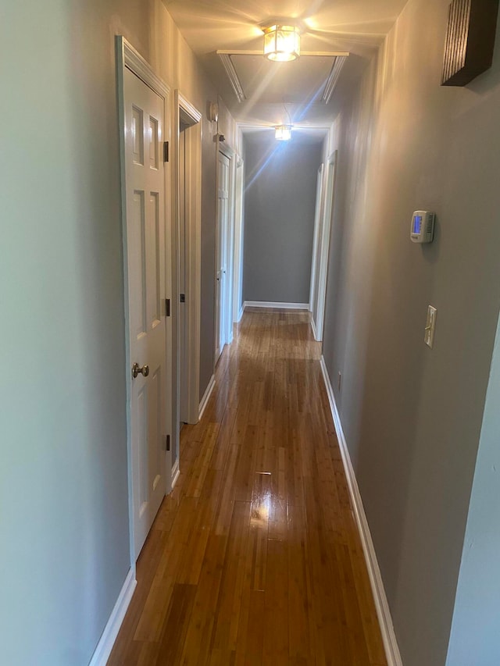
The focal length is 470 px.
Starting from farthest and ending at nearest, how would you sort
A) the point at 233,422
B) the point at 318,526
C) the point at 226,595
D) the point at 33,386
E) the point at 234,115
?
the point at 234,115, the point at 233,422, the point at 318,526, the point at 226,595, the point at 33,386

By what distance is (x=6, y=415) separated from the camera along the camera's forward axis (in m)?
0.96

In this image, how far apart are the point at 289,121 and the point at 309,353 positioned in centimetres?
246

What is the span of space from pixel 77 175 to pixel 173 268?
1169mm

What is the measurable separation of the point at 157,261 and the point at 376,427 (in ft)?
4.11

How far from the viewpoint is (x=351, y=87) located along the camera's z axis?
3.27m

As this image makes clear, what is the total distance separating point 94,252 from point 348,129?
116 inches

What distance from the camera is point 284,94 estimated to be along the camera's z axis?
3539 mm

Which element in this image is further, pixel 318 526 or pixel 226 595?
pixel 318 526

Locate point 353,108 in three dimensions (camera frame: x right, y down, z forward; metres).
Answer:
(0.75, -1.63, 3.39)

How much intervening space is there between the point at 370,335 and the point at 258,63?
1.79 meters

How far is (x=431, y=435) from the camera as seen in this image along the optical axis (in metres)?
1.37

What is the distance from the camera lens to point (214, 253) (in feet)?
12.2

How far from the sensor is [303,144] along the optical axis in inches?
266

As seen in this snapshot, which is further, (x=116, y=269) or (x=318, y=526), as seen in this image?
(x=318, y=526)

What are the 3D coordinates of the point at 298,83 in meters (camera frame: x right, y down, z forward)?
(0.33, -1.71, 3.20)

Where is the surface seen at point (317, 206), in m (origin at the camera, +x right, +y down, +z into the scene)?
(0.97, -1.81, 6.69)

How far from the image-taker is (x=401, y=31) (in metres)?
2.01

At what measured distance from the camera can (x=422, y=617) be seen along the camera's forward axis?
4.51ft

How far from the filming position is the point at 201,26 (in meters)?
2.24

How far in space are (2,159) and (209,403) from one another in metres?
3.04

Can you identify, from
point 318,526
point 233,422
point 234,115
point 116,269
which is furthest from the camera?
point 234,115

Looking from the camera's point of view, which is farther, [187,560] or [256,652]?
[187,560]
